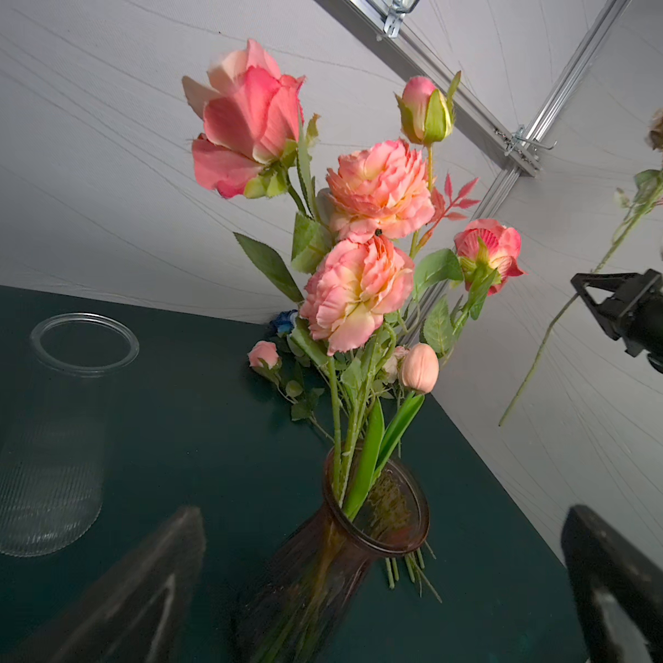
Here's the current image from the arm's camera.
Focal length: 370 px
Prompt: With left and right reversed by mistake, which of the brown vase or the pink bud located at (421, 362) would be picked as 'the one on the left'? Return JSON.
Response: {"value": "the pink bud"}

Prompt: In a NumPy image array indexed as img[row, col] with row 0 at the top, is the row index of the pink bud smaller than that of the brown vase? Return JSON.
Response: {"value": "yes"}

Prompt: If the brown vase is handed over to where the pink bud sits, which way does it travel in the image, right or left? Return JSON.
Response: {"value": "right"}

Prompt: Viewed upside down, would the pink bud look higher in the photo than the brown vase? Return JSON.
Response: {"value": "no"}

